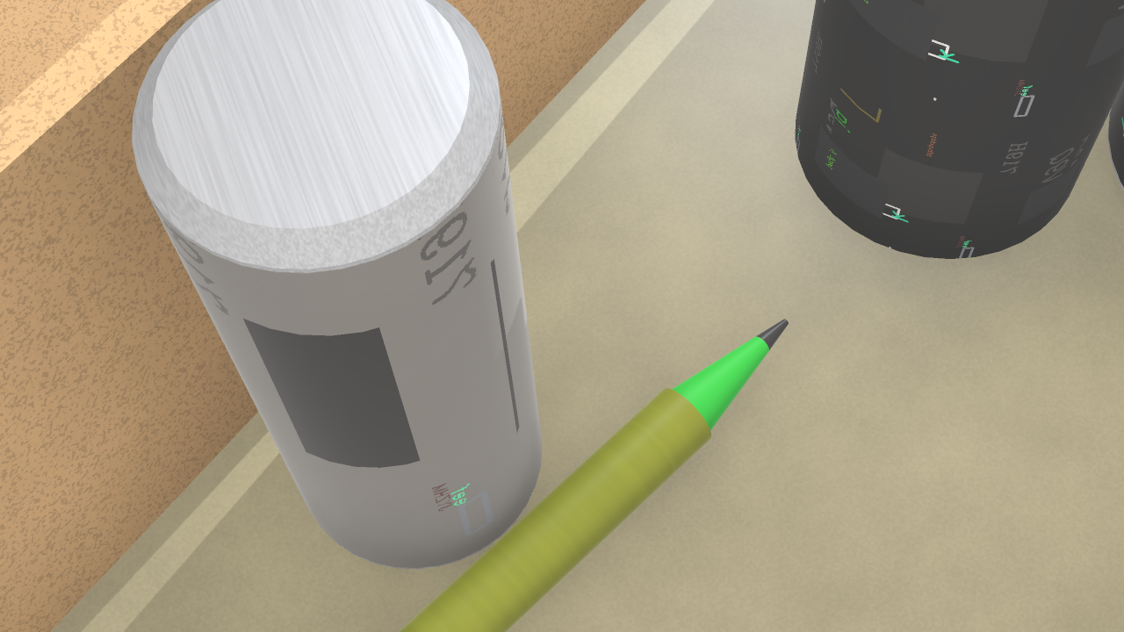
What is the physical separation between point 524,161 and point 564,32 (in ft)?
0.11

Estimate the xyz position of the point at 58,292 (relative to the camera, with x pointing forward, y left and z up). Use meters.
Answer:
(0.256, 0.085, 0.004)

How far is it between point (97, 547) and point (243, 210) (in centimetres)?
13.5

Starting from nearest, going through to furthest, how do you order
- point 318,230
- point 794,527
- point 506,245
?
point 318,230 < point 506,245 < point 794,527

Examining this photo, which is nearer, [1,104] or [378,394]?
[378,394]

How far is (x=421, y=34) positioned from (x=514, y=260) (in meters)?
0.04

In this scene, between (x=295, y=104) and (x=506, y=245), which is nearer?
(x=295, y=104)

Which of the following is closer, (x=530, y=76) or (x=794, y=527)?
(x=794, y=527)

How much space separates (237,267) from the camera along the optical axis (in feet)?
0.69

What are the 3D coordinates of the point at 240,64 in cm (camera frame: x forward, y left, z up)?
(21.8, 4.6, 3.6)

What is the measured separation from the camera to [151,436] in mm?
308

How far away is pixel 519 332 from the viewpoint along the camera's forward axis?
26.7 centimetres

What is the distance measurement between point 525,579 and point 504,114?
114 millimetres

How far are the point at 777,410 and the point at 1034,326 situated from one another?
2.45 inches

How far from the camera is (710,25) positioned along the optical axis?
0.39m

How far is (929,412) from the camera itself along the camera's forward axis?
1.097ft

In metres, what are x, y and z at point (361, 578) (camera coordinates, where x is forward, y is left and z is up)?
(0.321, 0.042, -0.055)

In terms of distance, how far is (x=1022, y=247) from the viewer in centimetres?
35.3

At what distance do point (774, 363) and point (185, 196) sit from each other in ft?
0.55

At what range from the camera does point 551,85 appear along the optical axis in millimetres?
372

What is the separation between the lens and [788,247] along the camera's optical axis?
1.166 feet

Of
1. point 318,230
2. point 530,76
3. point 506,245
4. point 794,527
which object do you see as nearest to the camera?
point 318,230

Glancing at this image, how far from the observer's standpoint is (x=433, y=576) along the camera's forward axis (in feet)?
1.05
